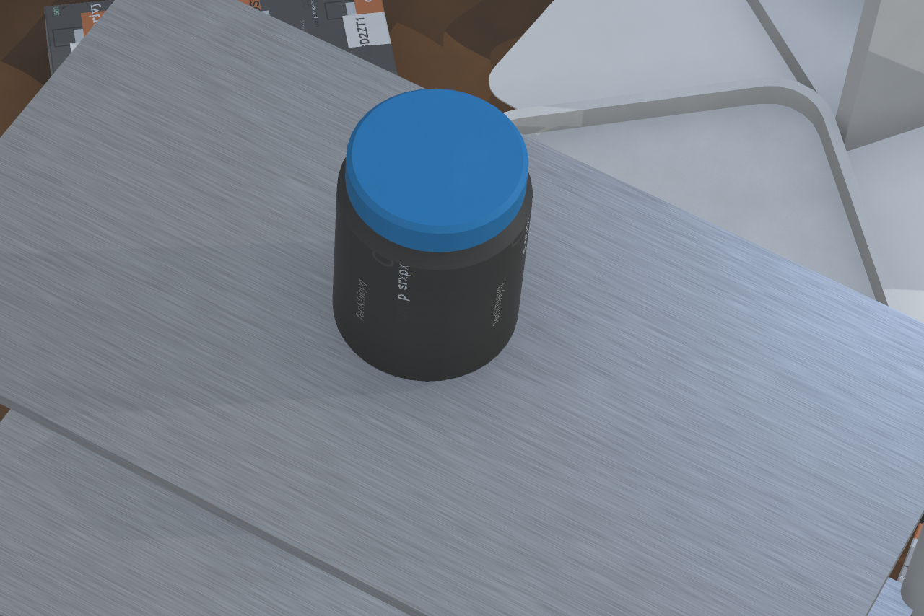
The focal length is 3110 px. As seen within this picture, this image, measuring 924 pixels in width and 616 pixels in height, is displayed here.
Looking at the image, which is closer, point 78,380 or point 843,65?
point 78,380

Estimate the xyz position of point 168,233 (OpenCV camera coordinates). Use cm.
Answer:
(-11.3, -2.9, 119.9)

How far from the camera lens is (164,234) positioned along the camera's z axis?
1199 millimetres

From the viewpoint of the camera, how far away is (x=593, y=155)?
1690 mm

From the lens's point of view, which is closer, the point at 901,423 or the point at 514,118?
the point at 901,423

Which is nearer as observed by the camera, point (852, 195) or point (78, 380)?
point (78, 380)

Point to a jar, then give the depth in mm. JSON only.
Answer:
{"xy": [431, 234], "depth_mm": 1089}

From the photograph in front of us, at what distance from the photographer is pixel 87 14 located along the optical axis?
1683 millimetres

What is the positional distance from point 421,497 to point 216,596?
0.20m

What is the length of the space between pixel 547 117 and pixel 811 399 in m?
0.54

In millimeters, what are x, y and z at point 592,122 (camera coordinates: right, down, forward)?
(71, -101, 1700)

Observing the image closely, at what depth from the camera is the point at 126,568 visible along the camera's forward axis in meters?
1.32

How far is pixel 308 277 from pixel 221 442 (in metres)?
0.08

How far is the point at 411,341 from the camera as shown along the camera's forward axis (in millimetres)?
1139

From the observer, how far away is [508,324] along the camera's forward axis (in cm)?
115.9

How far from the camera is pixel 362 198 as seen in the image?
109.4 cm

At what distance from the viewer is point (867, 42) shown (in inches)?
64.18

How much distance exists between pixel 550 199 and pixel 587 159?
472 mm
